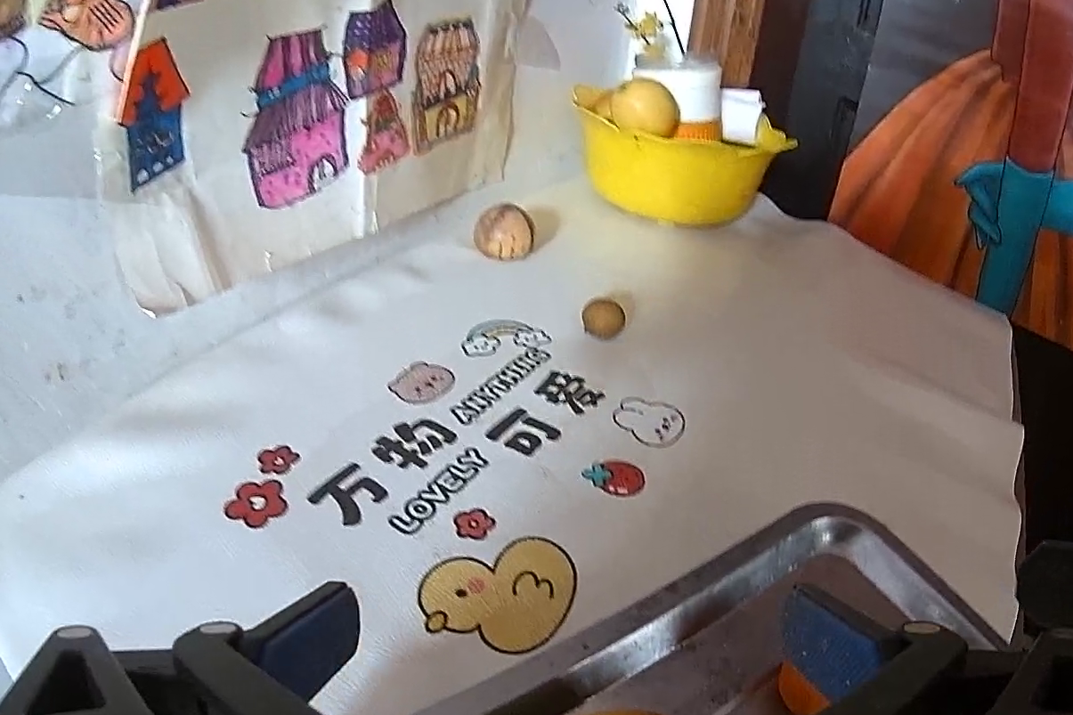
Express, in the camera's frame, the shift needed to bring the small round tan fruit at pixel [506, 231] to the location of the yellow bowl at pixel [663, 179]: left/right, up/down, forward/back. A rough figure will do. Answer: right by 13 cm, up by 7 cm, forward by 6 cm
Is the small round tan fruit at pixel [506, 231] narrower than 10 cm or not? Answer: yes
